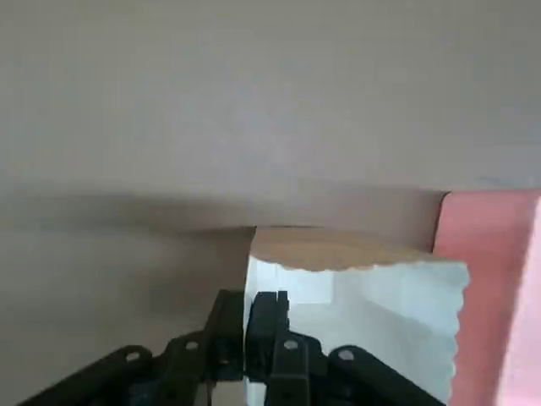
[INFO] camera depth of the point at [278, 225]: 28 centimetres.
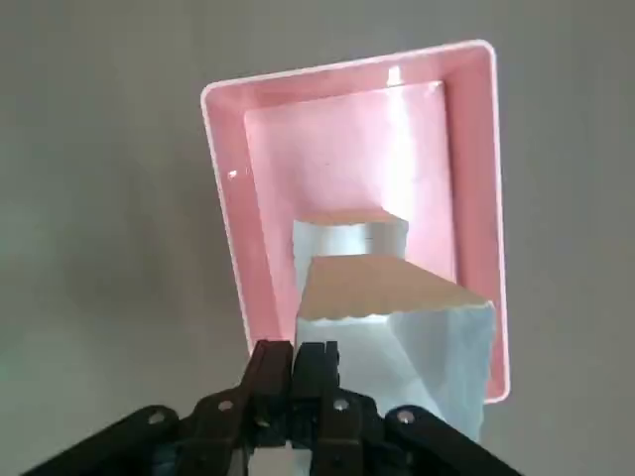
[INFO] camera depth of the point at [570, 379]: 46 centimetres.
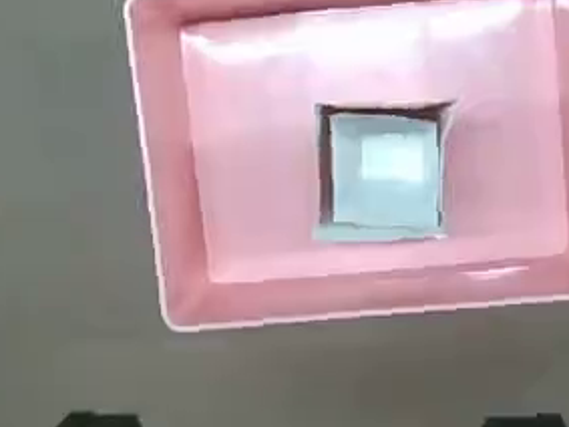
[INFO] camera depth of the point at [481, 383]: 64 centimetres.
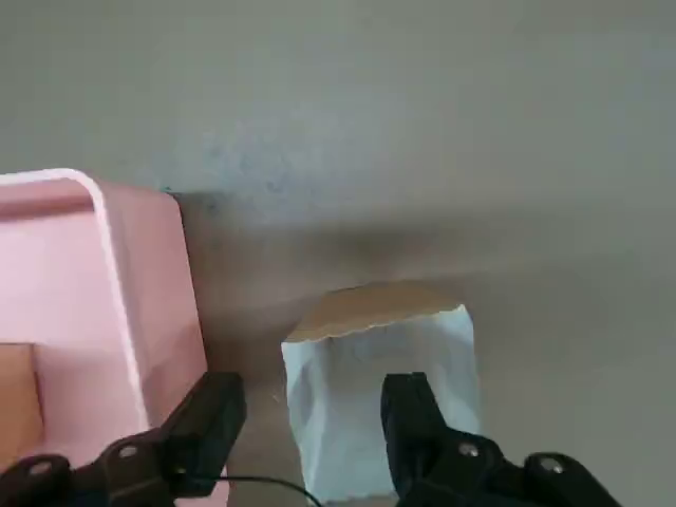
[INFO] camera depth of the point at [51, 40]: 24 centimetres.
